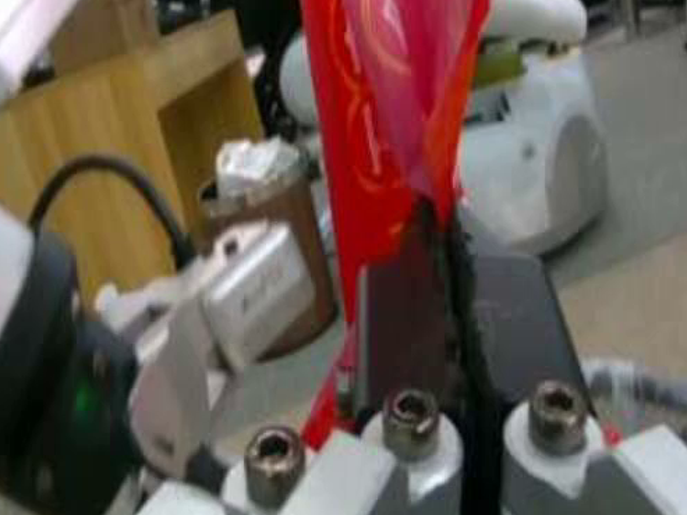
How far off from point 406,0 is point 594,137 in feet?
4.08

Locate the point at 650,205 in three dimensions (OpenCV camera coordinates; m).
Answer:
(0.603, -0.078, 1.297)

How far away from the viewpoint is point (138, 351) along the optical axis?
0.22 meters

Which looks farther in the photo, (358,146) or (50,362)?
(50,362)

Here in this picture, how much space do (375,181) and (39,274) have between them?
11.3cm

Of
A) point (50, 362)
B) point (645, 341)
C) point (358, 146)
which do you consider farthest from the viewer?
point (645, 341)

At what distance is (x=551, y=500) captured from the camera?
0.281 ft

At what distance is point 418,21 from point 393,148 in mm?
19

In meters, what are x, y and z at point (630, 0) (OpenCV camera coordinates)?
(1.153, -0.775, 2.642)

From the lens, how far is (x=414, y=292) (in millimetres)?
116

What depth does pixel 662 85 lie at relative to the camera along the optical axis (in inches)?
75.23

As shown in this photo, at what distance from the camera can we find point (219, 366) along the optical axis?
0.804ft

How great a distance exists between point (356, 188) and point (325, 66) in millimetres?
20

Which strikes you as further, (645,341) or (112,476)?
(645,341)

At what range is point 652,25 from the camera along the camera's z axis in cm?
258.5

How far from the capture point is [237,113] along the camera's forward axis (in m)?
1.76

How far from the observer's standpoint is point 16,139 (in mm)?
1367

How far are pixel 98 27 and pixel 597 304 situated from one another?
0.99 metres

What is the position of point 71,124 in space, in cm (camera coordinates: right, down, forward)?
(-52.1, -19.3, 133.1)

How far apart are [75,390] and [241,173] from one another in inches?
42.31

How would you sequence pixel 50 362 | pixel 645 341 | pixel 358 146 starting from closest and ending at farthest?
pixel 358 146 < pixel 50 362 < pixel 645 341

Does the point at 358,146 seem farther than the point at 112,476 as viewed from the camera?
No

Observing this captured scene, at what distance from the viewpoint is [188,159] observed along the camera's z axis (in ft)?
5.05
